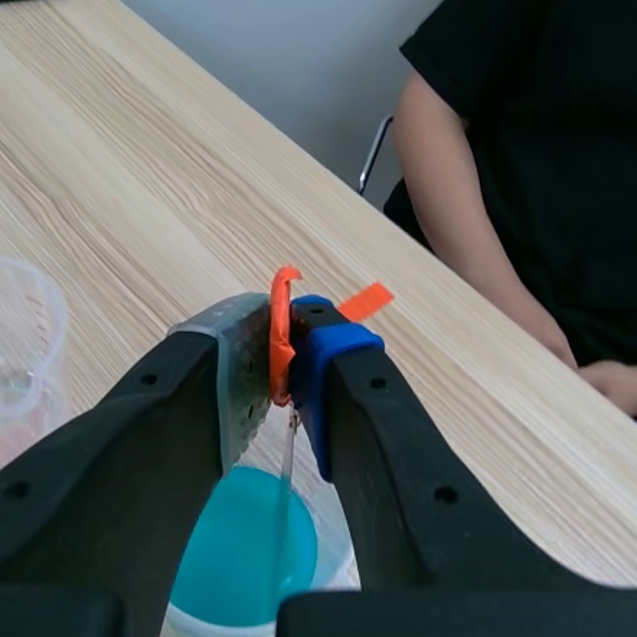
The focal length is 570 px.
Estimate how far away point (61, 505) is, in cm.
6.1
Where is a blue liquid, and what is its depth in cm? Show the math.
Location: (225, 587)
Endpoints: (223, 624), (279, 493)
Size in pixels = √((279 - 223)² + (624 - 493)²) = 142 px
Actual size ≈ 6.4 cm
Depth = focal length · actual size / size in pixels = 570 · 6.4 / 142 = 25.7 cm
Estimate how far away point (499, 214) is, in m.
0.61
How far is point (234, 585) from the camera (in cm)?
25.6
